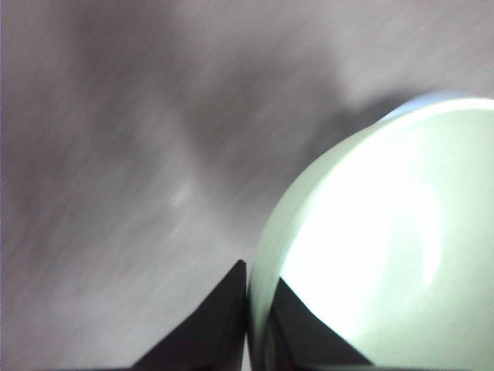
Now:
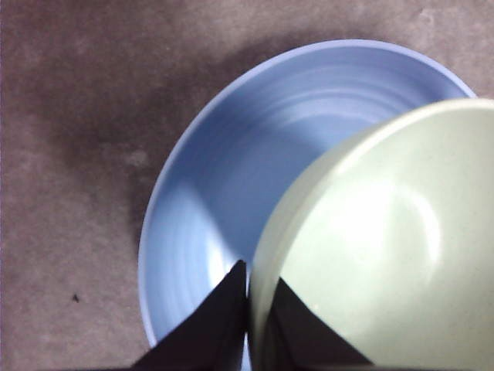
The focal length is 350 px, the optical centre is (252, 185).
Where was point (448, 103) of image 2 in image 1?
moved
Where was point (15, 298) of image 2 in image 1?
[258, 201]
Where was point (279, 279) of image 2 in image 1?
on the gripper
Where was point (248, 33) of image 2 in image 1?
[397, 89]
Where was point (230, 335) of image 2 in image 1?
on the gripper
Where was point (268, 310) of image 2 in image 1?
on the gripper
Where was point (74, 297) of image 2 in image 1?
hidden
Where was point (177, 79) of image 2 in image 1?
[359, 104]
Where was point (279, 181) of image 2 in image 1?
hidden
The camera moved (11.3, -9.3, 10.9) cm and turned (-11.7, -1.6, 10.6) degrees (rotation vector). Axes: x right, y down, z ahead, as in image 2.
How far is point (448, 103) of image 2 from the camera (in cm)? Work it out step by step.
In image 1: it moved, so can't triangulate
Depth ≈ 9.8 cm
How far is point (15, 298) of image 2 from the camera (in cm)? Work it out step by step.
In image 1: (258, 201)
Lens distortion: small
With the camera's turn undone = (258, 201) rotated by (11.7, 1.6, -10.6) degrees = (264, 127)
Parallax in x = 264 - 15 = 249 px
Pixels from centre = 264 - 252 = 12 px
Depth = (focal length · move right - pixels from centre · move ahead) / parallax = (350 · 11.3 - 12 · 10.9) / 249 = (3955 - 130.8) / 249 = 3824.2 / 249 = 15.4 cm
